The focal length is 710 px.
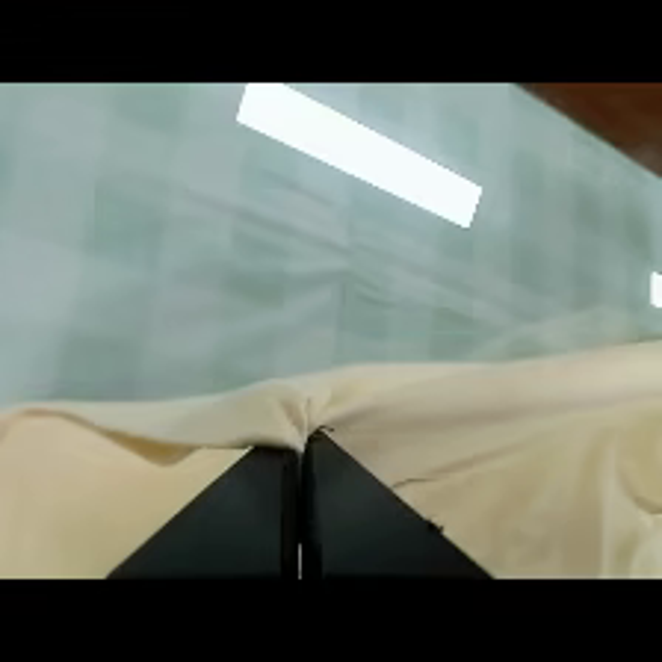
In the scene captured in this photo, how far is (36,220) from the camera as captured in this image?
0.337 m

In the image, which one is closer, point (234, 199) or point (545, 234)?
point (234, 199)

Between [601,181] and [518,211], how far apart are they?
12.9cm

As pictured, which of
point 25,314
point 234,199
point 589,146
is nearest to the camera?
point 25,314

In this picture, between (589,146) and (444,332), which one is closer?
(444,332)

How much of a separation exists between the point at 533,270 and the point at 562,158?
0.389 ft

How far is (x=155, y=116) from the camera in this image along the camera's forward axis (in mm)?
385

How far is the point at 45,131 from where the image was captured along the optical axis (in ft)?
1.143

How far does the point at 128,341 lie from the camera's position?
35.1cm

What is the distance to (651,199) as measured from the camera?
67.2 cm

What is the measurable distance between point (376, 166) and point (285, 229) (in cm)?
9.3

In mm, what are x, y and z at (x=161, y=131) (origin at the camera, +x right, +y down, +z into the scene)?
(-80, -115, 385)

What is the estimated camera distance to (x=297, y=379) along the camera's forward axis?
0.396 meters

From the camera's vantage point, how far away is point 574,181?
60.1 cm

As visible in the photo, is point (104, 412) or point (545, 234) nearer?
point (104, 412)

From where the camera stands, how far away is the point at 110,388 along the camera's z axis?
0.341m

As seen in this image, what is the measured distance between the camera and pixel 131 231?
363 mm

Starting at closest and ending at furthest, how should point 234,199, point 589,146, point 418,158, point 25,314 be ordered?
1. point 25,314
2. point 234,199
3. point 418,158
4. point 589,146

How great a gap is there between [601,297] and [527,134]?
0.149 meters

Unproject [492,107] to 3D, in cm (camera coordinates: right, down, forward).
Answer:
(14.3, -18.3, 55.4)

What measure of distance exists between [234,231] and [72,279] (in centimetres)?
9.8

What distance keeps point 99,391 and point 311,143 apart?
0.208 metres

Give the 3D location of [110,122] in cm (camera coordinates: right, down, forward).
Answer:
(-10.3, -11.5, 36.9)
